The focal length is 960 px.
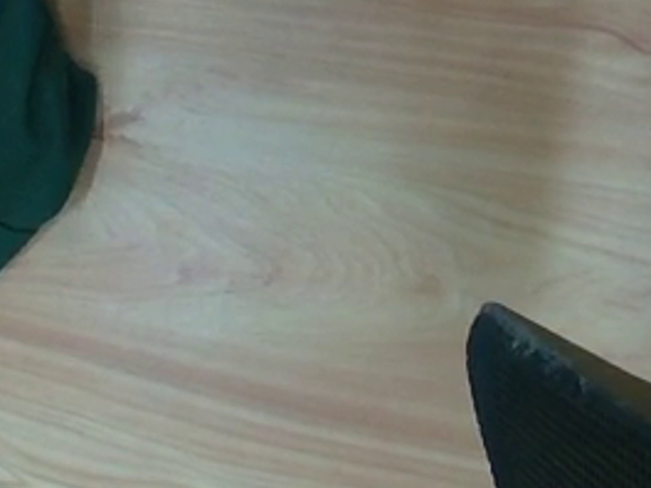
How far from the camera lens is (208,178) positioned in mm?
300

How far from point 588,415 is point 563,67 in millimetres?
183

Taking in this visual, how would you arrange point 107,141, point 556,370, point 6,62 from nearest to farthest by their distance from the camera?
point 556,370
point 6,62
point 107,141

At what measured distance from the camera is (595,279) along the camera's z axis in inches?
11.26

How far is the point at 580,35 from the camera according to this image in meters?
0.27

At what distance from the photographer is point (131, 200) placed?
0.31 metres

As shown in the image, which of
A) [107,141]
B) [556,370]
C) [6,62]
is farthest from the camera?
[107,141]

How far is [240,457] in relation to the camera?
316 mm

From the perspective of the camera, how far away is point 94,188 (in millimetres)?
308

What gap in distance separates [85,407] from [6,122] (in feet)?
0.34

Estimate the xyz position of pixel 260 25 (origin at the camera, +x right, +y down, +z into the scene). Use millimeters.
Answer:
(-20, -66, 288)

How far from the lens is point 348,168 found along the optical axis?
29.2 centimetres

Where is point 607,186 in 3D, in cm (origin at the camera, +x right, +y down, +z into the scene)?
(7.9, -1.7, 28.0)

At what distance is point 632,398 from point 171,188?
0.21 metres

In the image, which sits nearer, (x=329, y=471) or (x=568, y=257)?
(x=568, y=257)

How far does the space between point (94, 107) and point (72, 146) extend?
16mm

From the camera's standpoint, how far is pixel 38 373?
0.32 metres

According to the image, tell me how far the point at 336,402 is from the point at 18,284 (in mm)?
114

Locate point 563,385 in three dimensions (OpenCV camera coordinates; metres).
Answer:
(0.028, 0.017, 0.118)

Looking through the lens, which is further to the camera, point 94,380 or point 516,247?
point 94,380

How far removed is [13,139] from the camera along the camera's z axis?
0.942 feet

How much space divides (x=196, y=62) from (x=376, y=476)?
14.2cm

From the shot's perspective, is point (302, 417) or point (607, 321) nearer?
point (607, 321)
